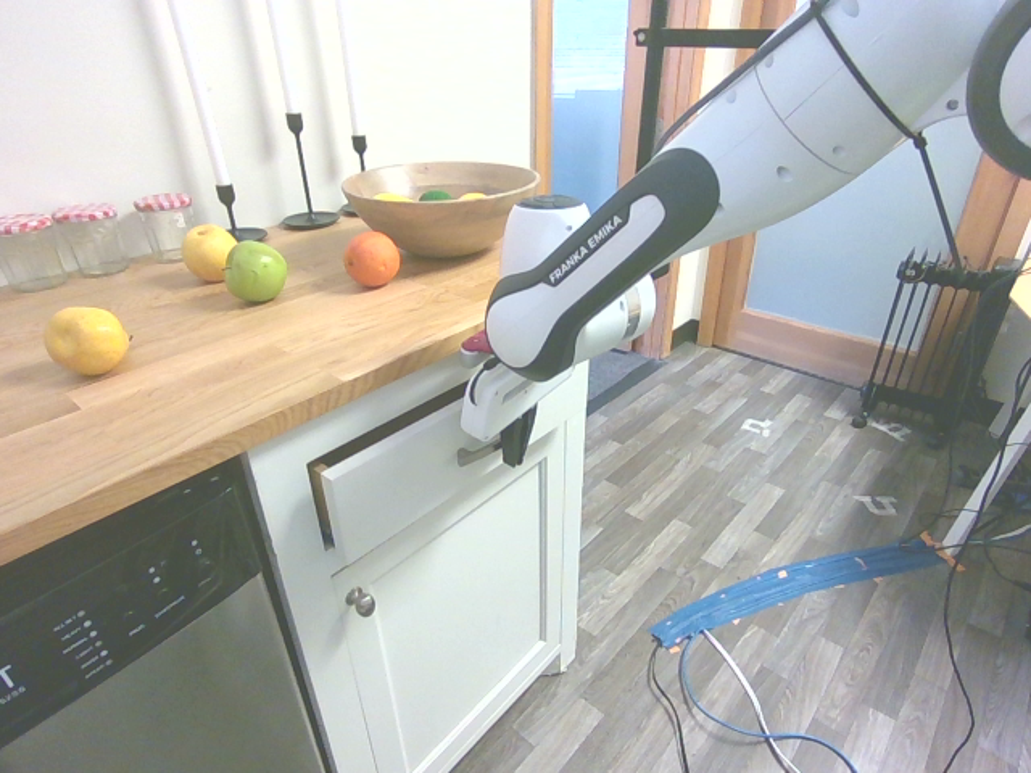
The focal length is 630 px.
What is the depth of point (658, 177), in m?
0.439
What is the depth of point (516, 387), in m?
0.716
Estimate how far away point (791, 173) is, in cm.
41.7
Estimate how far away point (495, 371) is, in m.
0.685
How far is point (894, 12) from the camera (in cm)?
35.5
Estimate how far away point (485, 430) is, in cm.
69.3
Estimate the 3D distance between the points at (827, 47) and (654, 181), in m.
0.125
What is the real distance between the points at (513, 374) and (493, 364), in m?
0.029
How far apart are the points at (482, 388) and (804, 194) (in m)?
0.361
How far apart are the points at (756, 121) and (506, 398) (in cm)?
38.8
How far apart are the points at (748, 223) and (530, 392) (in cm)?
35.5
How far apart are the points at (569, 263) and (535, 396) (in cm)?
28.6
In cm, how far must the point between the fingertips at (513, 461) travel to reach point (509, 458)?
1.5
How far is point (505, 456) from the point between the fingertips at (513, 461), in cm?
1.5
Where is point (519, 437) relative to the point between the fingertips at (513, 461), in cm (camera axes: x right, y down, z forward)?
0.8, -3.5, -4.1
